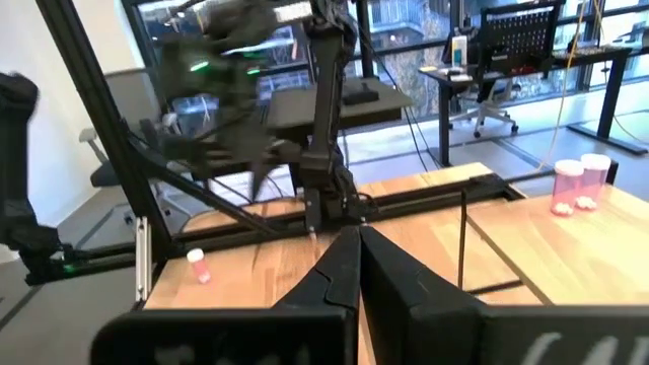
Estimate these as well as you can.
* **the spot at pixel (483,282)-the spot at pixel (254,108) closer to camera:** The spot at pixel (254,108).
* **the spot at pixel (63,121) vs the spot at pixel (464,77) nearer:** The spot at pixel (464,77).
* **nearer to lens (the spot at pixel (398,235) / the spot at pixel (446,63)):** The spot at pixel (398,235).
